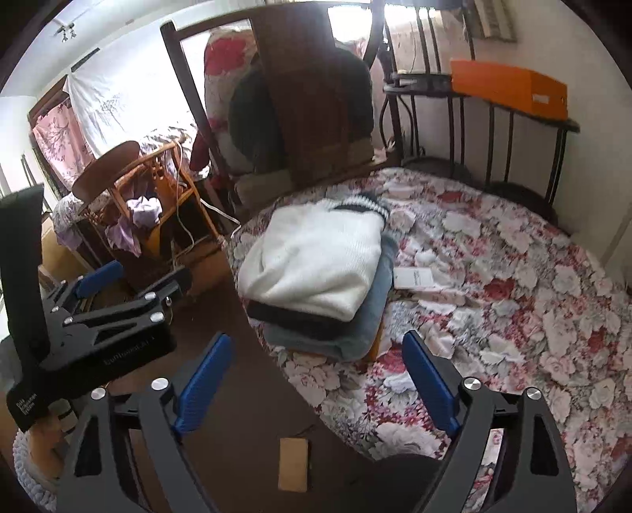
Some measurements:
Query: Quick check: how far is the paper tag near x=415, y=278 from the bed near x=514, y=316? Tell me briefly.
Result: Looks like 24 cm.
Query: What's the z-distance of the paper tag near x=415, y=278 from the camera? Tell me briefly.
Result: Close to 47 cm.
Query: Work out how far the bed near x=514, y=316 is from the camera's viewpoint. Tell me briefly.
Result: I'd estimate 37 cm.
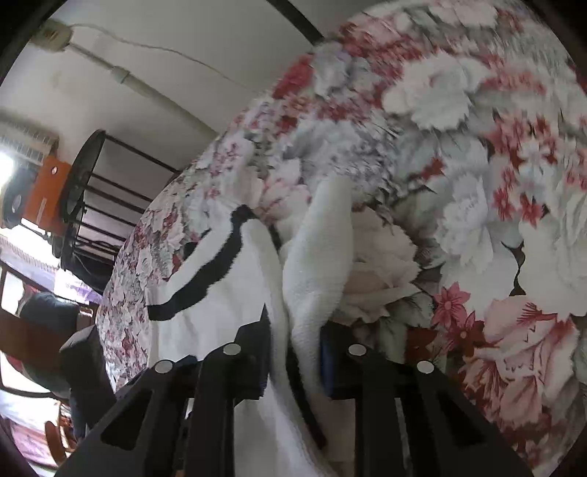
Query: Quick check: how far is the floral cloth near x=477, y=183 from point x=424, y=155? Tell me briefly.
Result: Looks like 4 cm.
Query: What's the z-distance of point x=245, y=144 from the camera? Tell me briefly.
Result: Close to 22 cm.
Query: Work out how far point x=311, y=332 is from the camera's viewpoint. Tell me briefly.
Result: I'd estimate 10 cm.
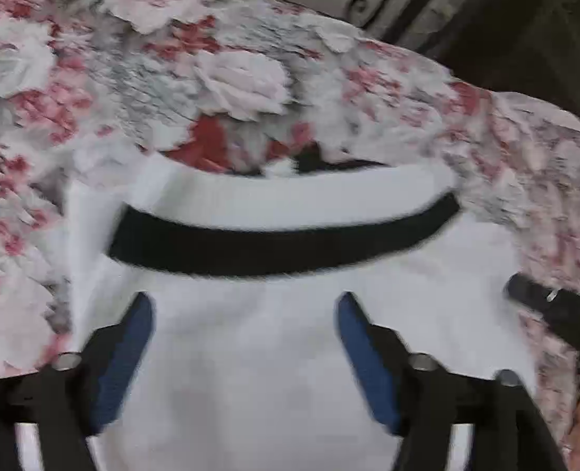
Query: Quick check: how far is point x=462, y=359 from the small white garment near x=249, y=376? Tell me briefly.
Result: Looks like 18 cm.
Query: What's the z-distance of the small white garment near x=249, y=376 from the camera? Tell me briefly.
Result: Close to 16 cm.
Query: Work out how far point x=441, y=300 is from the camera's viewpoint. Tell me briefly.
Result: I'd estimate 24 cm.
